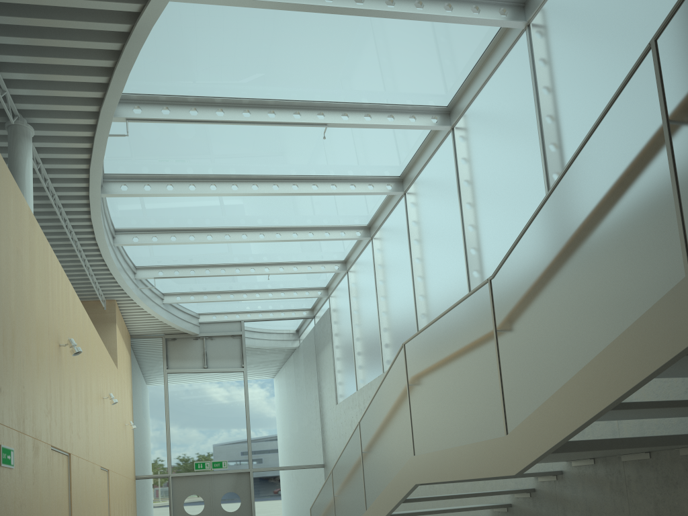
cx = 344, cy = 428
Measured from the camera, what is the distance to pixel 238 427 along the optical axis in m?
14.6

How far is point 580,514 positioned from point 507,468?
217 centimetres

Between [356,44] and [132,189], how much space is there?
369 cm

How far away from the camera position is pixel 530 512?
19.7 feet

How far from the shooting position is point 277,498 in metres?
14.7

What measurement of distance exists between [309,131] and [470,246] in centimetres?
259

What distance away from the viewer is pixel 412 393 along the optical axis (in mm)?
4928

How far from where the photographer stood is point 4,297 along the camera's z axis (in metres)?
4.23

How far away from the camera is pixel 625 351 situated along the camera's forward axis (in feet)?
8.24

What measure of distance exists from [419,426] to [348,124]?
4.31 metres

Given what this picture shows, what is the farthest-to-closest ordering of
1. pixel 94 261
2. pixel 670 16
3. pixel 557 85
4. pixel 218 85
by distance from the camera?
pixel 94 261
pixel 218 85
pixel 557 85
pixel 670 16

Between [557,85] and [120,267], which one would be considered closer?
[557,85]

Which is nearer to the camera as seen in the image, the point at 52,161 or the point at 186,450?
the point at 52,161

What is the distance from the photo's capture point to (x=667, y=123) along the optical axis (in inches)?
89.0

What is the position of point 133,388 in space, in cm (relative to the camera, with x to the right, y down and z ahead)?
(-521, -101, 1411)

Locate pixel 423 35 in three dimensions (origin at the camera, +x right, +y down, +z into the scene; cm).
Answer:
(83, -411, 596)

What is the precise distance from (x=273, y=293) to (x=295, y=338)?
6.52 ft

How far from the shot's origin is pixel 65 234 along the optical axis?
8.29 metres

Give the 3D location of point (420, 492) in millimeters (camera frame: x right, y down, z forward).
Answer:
(1190, 979, 8828)

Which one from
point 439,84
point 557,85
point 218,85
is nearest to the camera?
point 557,85

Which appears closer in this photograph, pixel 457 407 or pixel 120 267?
pixel 457 407

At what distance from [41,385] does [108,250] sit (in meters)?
4.45

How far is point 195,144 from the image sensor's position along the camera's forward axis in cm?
731
